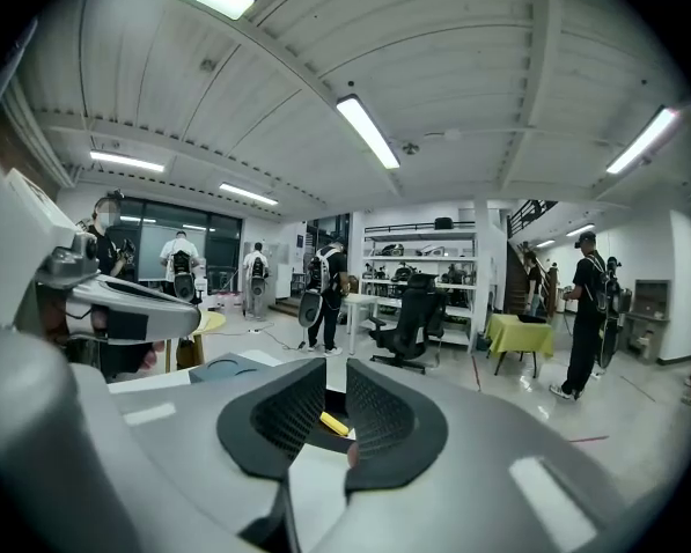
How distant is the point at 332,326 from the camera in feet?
7.189

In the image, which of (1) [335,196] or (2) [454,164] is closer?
(2) [454,164]

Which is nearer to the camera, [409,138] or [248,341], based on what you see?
[409,138]

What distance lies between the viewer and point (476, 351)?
89.54 inches

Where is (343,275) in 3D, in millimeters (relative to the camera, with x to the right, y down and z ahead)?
(-28, -7, 2132)

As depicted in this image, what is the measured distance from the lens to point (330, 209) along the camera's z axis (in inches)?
169.23

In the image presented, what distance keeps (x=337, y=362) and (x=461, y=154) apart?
10.868 ft

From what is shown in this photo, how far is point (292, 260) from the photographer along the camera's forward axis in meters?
5.485

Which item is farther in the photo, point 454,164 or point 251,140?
point 454,164

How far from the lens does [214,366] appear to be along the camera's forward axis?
1.189 feet

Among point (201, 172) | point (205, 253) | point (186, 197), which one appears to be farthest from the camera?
point (205, 253)

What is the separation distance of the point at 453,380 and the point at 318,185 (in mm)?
3869

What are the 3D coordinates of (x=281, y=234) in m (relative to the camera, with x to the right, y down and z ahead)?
(-1.993, -1.333, 5.220)

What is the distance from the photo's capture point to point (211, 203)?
3531 mm

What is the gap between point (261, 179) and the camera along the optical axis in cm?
275.8

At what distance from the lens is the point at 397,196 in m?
3.155

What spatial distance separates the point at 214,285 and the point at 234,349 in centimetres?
284.9

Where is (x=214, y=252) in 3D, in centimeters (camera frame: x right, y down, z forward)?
(-349.3, -64.1, 399.3)

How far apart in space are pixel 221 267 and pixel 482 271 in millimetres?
5825

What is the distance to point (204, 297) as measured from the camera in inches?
131.72

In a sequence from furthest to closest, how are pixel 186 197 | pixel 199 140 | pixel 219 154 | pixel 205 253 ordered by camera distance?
1. pixel 205 253
2. pixel 186 197
3. pixel 219 154
4. pixel 199 140

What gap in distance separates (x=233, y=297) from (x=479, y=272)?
5225 mm

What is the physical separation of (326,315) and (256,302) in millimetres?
2223
